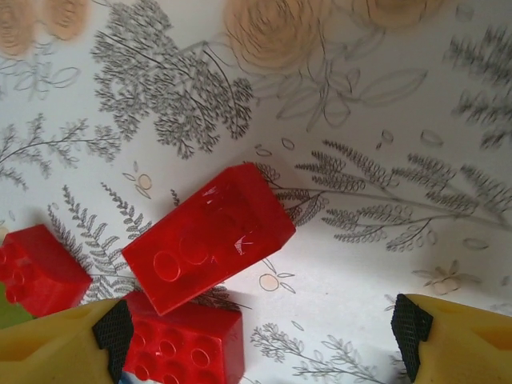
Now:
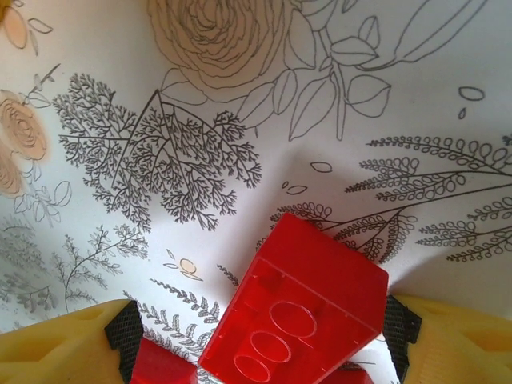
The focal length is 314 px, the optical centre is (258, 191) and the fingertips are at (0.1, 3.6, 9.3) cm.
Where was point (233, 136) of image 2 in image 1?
[240, 97]
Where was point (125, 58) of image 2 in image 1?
[194, 8]
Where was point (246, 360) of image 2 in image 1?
[165, 258]
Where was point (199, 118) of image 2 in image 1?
[224, 74]
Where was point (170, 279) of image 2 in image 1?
[120, 188]
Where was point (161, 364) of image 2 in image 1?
[57, 270]
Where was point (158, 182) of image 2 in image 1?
[163, 105]
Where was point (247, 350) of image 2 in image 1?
[172, 249]
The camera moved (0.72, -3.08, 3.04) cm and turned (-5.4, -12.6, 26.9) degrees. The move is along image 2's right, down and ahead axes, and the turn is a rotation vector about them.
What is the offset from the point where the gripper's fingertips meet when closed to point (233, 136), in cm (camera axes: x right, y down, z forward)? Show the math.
Match in image 1: (240, 97)
Lens distortion: small
With the camera's turn undone = (240, 97) rotated by (5.4, 12.6, -26.9) degrees = (258, 68)
Disparity in y = 68 - 136 = -68 px
Pixels from centre = 68 - 191 = -123 px
Depth = (focal length * move down - pixels from centre * move ahead) / disparity = (314 * (-3.08) - (-123) * 3.04) / (-68) = (-967.12 - (-373.92)) / (-68) = -593.2 / (-68) = 8.7 cm
Right of the camera = (x - centre x) * depth / focal length = (233 - 258) * 8.7 / 314 = -0.7 cm
Down from the camera = (y - centre y) * depth / focal length = (136 - 191) * 8.7 / 314 = -1.5 cm
From the fingertips = (right, down, depth) - fingertips = (-0.7, -1.5, 8.7) - (0.1, 3.6, 9.3) = (-0.8, -5.1, -0.6) cm
If I closed now, would that point be between the fingertips? no
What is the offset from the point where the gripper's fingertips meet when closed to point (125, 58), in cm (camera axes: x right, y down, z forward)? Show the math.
Match in image 1: (194, 8)
Lens distortion: small
With the camera's turn undone = (194, 8) rotated by (5.4, 12.6, -26.9) degrees = (177, 12)
Disparity in x = 177 - 125 = 52 px
Pixels from centre = 177 - 258 = -81 px
Depth = (focal length * move right - pixels from centre * move ahead) / disparity = (314 * 0.72 - (-81) * 3.04) / 52 = (226.08 - (-246.24)) / 52 = 472.32 / 52 = 9.1 cm
Right of the camera = (x - centre x) * depth / focal length = (125 - 258) * 9.1 / 314 = -3.9 cm
Down from the camera = (y - centre y) * depth / focal length = (58 - 191) * 9.1 / 314 = -3.9 cm
From the fingertips = (right, down, depth) - fingertips = (-3.9, -3.9, 9.1) - (0.1, 3.6, 9.3) = (-4.0, -7.5, -0.2) cm
If I closed now, would that point be between the fingertips? no
